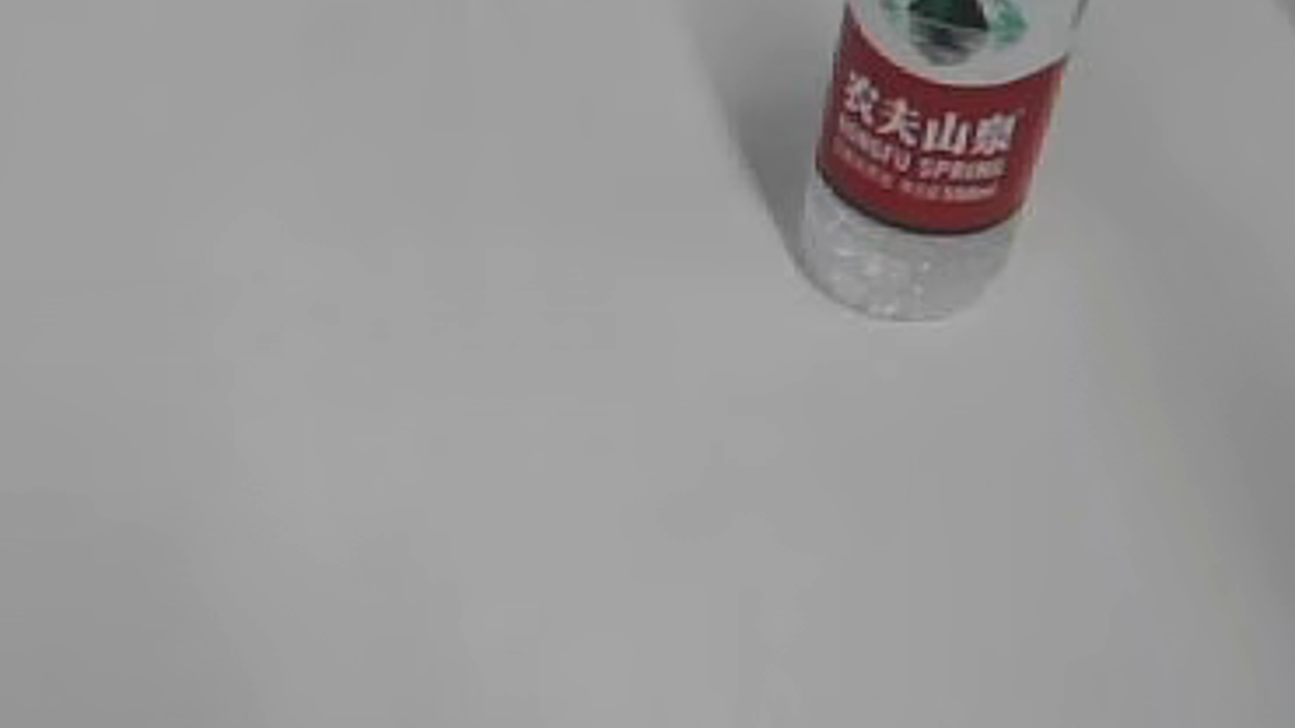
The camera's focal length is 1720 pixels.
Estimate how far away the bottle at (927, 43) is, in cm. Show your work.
Actual size ≈ 5.6 cm
Edges: (842, 26), (1062, 70)
Size in pixels = √((1062 - 842)² + (70 - 26)²) = 224 px
Distance = focal length · actual size / size in pixels = 1720 · 5.6 / 224 = 43.0 cm
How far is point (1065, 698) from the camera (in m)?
0.40
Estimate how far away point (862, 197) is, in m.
0.45
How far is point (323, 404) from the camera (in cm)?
44.1
